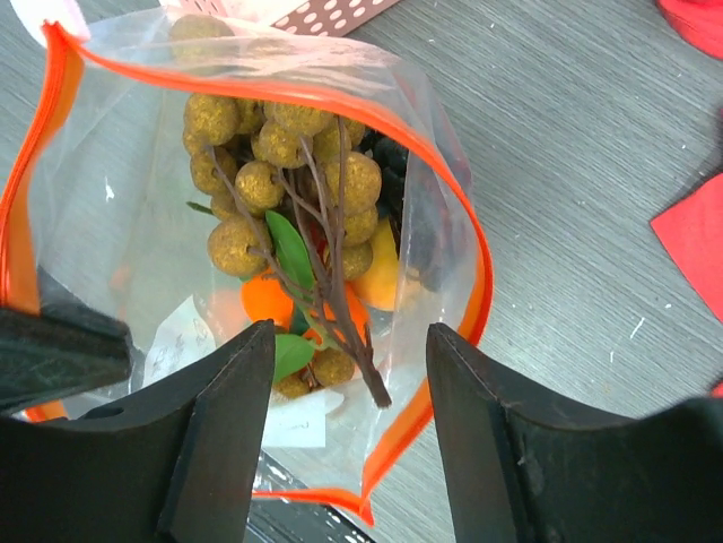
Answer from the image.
Question: How far back from the lens is pixel (525, 416) in inches? Roughly is fine. Number only.
Answer: 3

Question: Estimate the camera's range to pixel (663, 94). [inches] Roughly is fine. Number only.
Answer: 11

Question: From the viewpoint of this shot, is pixel (155, 157) under 10 inches away? Answer yes or no.
Answer: no

Question: Camera-to-pixel (588, 174) range in inches? Roughly is fine. Number only.
Answer: 12

